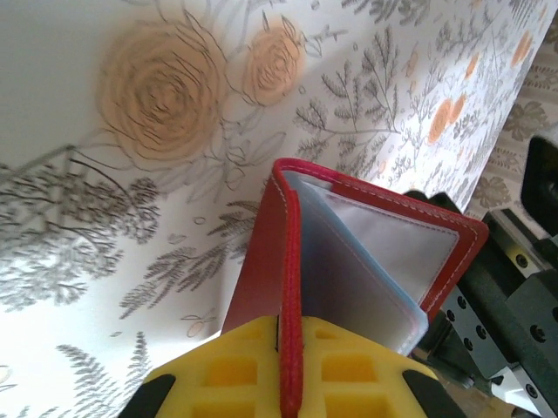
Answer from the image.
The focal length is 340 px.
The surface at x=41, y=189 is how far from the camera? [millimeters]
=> 81 millimeters
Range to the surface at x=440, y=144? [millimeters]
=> 322 millimeters
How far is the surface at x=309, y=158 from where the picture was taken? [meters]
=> 0.163 meters
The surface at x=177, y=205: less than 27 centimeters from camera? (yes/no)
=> Yes
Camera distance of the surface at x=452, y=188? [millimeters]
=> 465 millimeters
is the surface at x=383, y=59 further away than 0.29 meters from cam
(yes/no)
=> No
